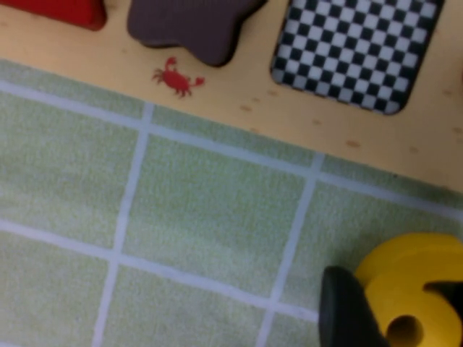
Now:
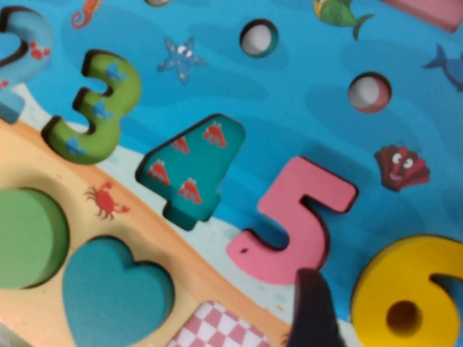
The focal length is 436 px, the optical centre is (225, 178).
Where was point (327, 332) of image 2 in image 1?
on the gripper
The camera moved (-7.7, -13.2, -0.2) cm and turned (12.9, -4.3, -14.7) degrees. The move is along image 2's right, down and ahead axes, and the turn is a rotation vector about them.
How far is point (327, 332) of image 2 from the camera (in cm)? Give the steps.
In image 1: it moves with the camera, so can't triangulate
Depth by eye ≈ 8.2 cm
